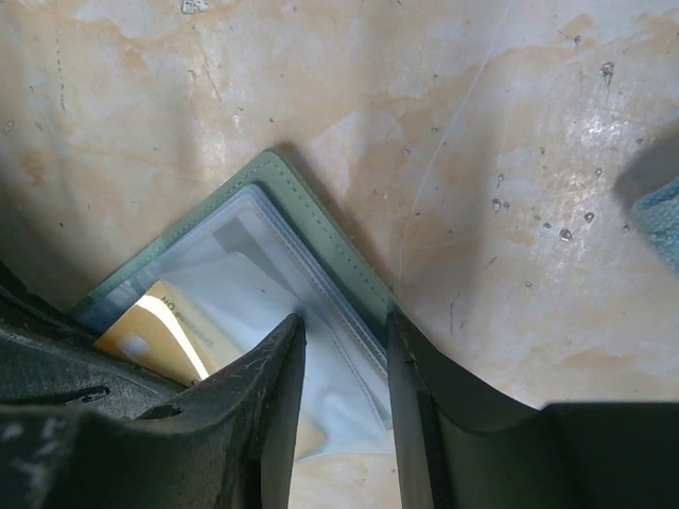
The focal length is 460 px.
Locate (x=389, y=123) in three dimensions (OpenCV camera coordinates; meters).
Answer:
(0.014, -0.036, 0.127)

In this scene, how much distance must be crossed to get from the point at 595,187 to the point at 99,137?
154 millimetres

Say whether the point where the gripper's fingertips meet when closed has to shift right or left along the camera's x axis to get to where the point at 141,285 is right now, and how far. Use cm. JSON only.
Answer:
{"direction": "left", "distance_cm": 7.5}

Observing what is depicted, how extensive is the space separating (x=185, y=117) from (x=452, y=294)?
0.100m

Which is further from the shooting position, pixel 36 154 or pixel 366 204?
pixel 36 154

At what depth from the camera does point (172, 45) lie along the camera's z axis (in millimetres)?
135

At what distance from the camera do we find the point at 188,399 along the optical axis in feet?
0.267

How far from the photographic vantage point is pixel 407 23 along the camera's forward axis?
0.116 m

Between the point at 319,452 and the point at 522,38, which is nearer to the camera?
the point at 522,38

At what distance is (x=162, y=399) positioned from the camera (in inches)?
6.56

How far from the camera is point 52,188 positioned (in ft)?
0.555

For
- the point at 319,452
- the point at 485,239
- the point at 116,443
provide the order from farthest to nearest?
1. the point at 319,452
2. the point at 485,239
3. the point at 116,443

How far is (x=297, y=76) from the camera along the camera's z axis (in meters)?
0.129

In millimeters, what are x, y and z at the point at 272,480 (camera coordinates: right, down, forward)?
(-13, 44, 88)

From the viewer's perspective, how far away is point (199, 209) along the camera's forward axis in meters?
0.155

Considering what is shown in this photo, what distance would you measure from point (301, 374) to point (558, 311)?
8.0 cm

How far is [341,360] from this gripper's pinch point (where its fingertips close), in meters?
0.018

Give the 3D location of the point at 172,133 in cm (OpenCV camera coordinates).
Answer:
(-5.3, -3.8, 14.7)

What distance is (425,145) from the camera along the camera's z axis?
0.127 m

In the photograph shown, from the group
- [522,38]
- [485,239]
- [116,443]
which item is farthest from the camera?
[485,239]

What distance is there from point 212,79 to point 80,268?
0.321ft

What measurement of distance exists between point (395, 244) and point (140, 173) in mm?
88

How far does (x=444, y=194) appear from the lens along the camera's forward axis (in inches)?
5.16

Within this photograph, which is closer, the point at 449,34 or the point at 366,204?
the point at 449,34

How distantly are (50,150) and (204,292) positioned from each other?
72 millimetres

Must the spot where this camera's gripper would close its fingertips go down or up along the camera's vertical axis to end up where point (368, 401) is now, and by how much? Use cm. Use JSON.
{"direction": "down", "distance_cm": 3.1}

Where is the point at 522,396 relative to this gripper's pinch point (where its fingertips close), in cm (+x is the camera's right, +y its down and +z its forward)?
(5.9, 2.6, 0.3)
